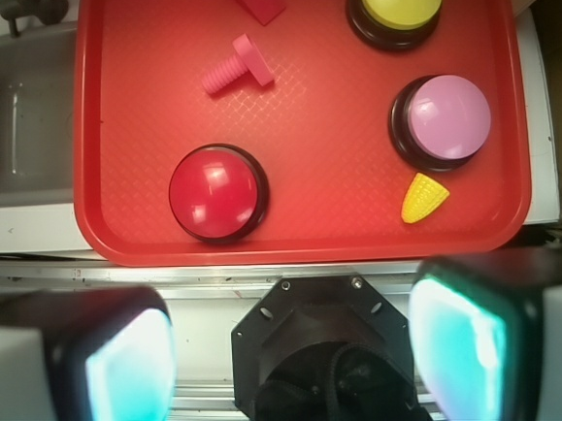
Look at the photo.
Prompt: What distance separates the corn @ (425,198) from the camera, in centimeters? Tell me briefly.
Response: Along the camera's viewing axis, the corn @ (425,198) is 27.0 cm out.

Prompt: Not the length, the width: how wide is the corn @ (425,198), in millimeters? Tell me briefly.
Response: To grasp the corn @ (425,198), the gripper must open about 28 mm.

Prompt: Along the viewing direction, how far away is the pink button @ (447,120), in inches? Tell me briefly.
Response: The range from the camera to the pink button @ (447,120) is 10.3 in.

